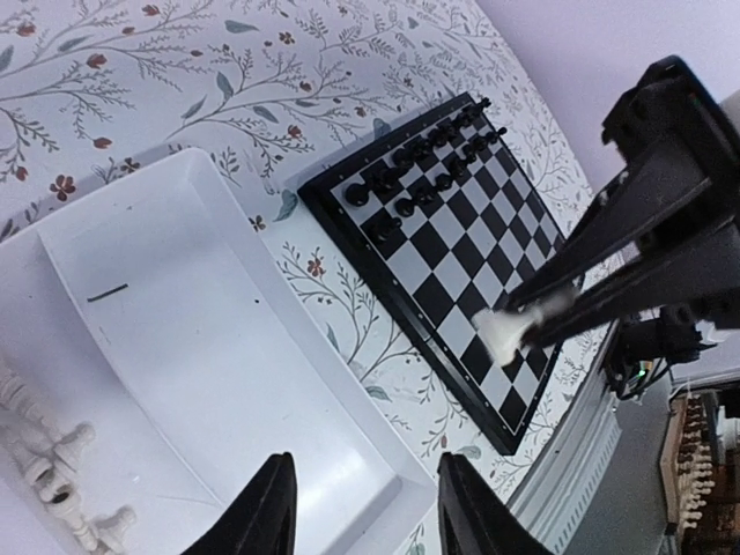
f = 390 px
Input: From this vantage point, how far off is the surface at 688,412? [cm]
Output: 58.8 centimetres.
Input: From this vantage point, how far off is the surface at 156,179? [cm]
Output: 20.1 centimetres.
Input: From this vantage point, how far off is the surface at 94,157? [cm]
Output: 19.9 centimetres.
Input: From this vantage point, how far off is the surface at 604,468? [cm]
Output: 41.2 centimetres.
Input: From this vantage point, how far off is the surface at 517,269? [cm]
Output: 37.2 centimetres.
Input: From this vantage point, how far off is the surface at 332,156? [cm]
Output: 30.3 centimetres.
Input: What distance separates the surface at 274,478 from the camera? [cm]
Output: 8.0 centimetres.
Input: How much is the distance from the surface at 332,156 to the surface at 604,468? [cm]
Output: 50.2 centimetres.
